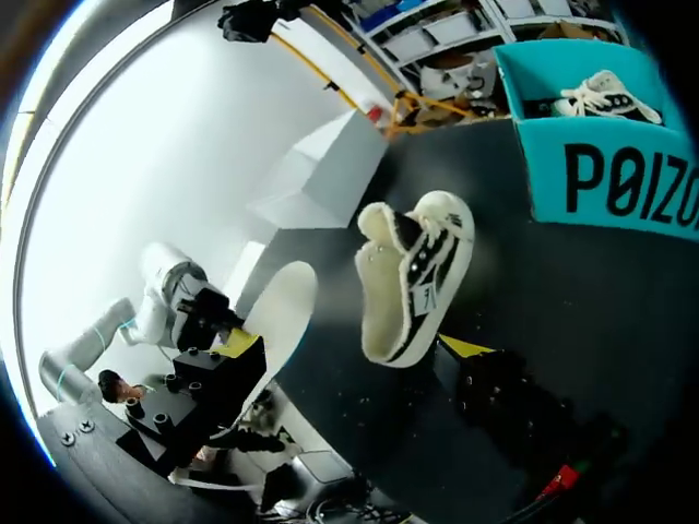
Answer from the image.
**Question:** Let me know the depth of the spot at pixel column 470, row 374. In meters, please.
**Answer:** about 0.068 m

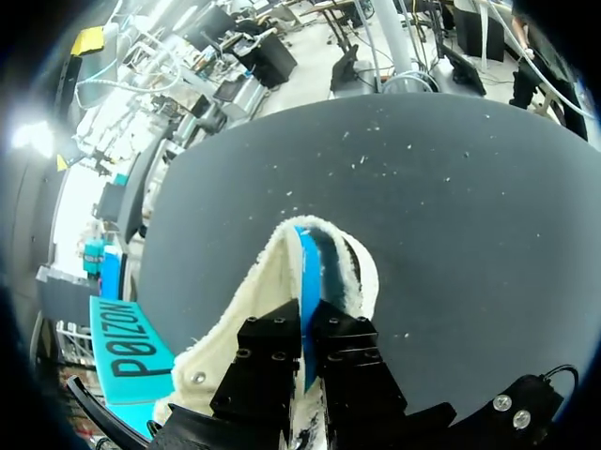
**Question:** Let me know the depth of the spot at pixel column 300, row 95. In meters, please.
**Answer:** about 1.447 m

